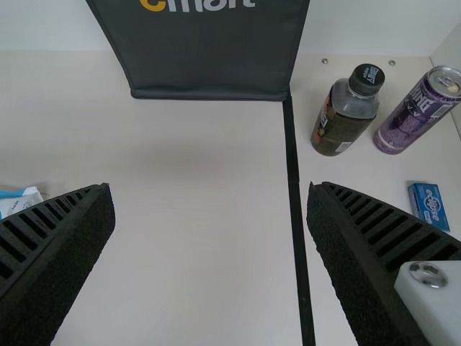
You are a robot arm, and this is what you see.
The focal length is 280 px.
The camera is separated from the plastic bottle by 38 cm.
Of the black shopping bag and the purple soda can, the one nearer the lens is the purple soda can.
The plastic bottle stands 17 cm high.
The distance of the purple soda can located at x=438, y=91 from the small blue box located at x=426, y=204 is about 17 cm.
